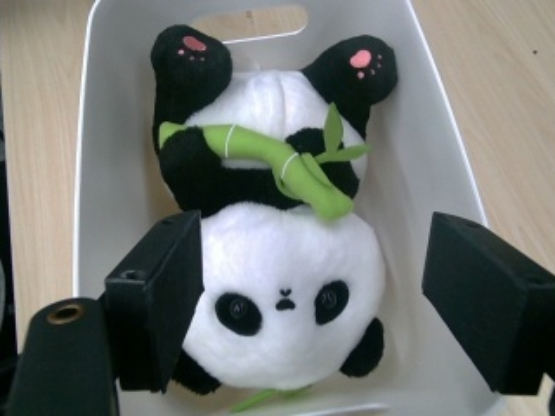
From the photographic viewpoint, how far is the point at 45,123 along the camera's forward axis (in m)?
0.362

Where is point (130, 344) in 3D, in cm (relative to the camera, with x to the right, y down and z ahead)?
(-2.7, 2.5, 6.9)

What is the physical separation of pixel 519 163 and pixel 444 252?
0.305 m

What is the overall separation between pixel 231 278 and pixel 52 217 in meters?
0.220

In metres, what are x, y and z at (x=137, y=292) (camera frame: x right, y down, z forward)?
(-0.025, 0.015, 0.066)

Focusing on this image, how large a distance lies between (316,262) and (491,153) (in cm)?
23.7

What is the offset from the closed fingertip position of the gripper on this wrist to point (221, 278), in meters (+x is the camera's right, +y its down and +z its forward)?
(-0.039, 0.031, 0.088)

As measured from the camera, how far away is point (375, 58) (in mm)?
233

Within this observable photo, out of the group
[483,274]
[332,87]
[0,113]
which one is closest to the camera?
[483,274]

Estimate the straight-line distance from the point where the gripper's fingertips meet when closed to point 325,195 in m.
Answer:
0.085

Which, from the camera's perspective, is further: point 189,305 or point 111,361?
point 189,305

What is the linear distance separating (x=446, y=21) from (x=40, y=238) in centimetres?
44.7

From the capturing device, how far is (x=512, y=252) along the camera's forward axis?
0.078 meters

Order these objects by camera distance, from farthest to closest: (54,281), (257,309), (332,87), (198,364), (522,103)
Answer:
(522,103)
(54,281)
(332,87)
(198,364)
(257,309)

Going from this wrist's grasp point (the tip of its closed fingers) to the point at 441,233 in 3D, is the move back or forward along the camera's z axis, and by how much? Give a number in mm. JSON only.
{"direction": "back", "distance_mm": 19}

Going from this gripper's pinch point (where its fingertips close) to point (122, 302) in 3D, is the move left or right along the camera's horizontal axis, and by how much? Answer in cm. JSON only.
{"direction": "left", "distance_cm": 3.6}

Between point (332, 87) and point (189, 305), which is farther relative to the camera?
point (332, 87)

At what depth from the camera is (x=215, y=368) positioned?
0.686ft

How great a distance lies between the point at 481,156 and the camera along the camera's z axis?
33.9 cm

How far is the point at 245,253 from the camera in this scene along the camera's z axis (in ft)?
0.644

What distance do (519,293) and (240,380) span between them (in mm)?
175

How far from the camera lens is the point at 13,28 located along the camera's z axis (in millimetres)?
401

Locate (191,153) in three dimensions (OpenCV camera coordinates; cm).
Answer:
(-4.8, -3.1, 21.2)

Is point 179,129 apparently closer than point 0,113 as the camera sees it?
Yes

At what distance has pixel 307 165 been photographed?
20.1cm

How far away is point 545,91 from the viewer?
360mm

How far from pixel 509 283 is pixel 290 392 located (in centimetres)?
24.3
